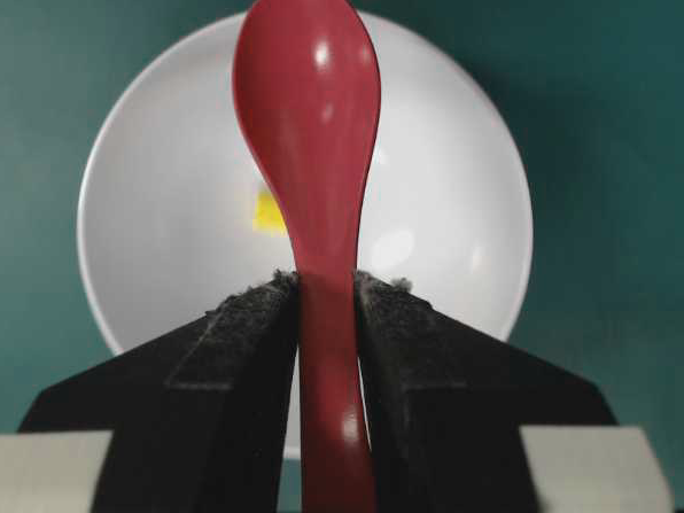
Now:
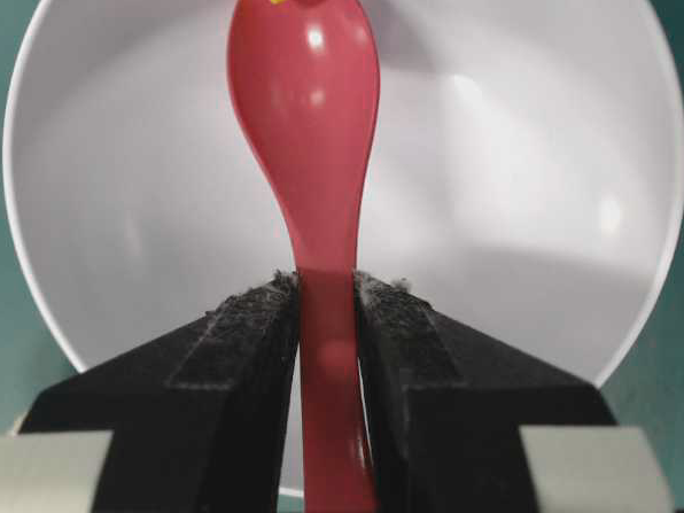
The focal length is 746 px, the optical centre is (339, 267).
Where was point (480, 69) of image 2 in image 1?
[398, 151]
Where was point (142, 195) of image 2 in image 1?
[164, 265]
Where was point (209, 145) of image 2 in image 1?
[212, 229]
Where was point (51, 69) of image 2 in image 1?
[98, 167]
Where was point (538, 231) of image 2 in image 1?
[454, 253]
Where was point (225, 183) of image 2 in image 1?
[225, 257]
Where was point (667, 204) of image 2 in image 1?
[520, 199]
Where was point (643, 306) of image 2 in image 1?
[518, 273]
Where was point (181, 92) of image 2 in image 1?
[189, 191]
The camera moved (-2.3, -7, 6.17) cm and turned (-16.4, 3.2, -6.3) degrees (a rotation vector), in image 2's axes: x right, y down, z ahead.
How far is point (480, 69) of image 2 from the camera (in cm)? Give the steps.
Match in image 1: (398, 151)
Lens distortion: small
Without the rotation = (398, 151) rotated by (16.4, -3.2, 6.3) degrees = (385, -78)
Parallax in y = -78 - 69 = -147 px
Pixels from centre = -78 - 267 = -345 px
Depth = (focal length * move down - pixels from centre * move ahead) / parallax = (746 * (-7) - (-345) * 6.17) / (-147) = (-5222 - (-2128.65)) / (-147) = -3093.35 / (-147) = 21.0 cm
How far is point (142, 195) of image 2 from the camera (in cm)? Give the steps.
Match in image 1: (164, 265)
Lens distortion: small
Without the rotation = (164, 265) rotated by (16.4, -3.2, 6.3) degrees = (123, 21)
Parallax in y = 21 - 195 = -174 px
Pixels from centre = 21 - 267 = -246 px
Depth = (focal length * move down - pixels from centre * move ahead) / parallax = (746 * (-7) - (-246) * 6.17) / (-174) = (-5222 - (-1517.82)) / (-174) = -3704.18 / (-174) = 21.3 cm
